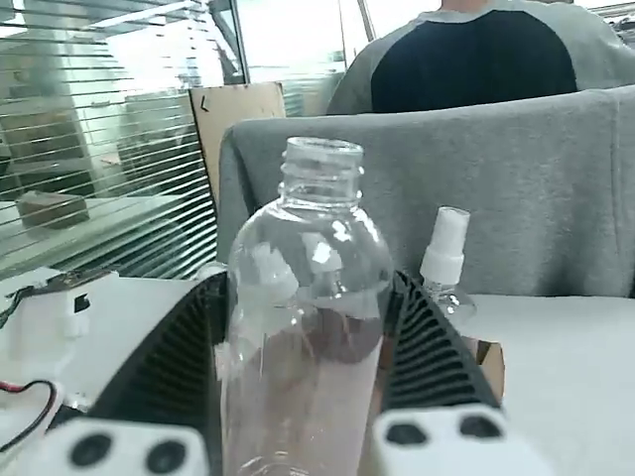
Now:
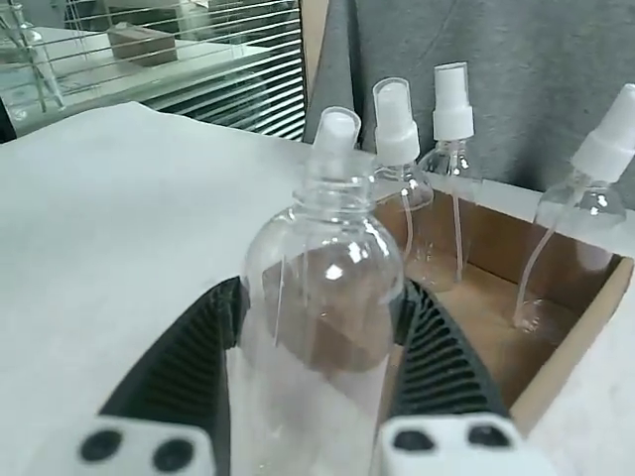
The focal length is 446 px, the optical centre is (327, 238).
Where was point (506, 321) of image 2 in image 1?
hidden
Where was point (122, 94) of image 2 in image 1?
[31, 261]
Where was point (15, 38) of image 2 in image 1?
out of view
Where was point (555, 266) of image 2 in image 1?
hidden
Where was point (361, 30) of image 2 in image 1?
[251, 178]
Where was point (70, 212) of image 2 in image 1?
out of view
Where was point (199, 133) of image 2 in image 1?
[112, 286]
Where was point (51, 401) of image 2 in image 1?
out of view
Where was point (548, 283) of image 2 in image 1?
hidden
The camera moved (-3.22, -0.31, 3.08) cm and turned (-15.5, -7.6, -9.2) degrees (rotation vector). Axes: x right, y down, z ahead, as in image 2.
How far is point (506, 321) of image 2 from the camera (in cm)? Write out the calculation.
Same point in image 1: hidden, so can't triangulate
Depth by eye: about 30.1 cm
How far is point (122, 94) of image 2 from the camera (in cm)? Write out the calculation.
Same point in image 1: (31, 261)
Lens distortion: small
With the camera's turn undone = (31, 261) rotated by (15.5, 7.6, 9.2) degrees = (111, 100)
Parallax in x = 111 - 122 = -11 px
Pixels from centre = 111 - 327 = -216 px
Depth = (focal length * move right - pixels from centre * move ahead) / parallax = (446 * (-3.22) - (-216) * 3.08) / (-11) = (-1436.12 - (-665.28)) / (-11) = -770.84 / (-11) = 70.1 cm
